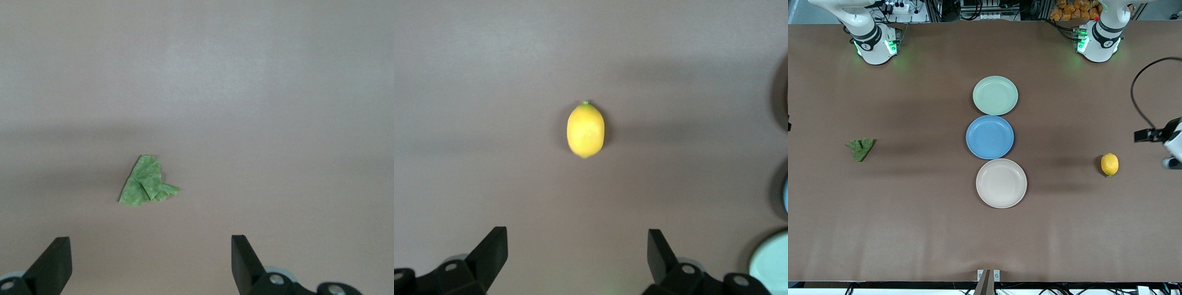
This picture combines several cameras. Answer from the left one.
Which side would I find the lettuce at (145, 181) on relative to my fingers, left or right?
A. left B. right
A
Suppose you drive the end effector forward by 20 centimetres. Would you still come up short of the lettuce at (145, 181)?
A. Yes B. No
A
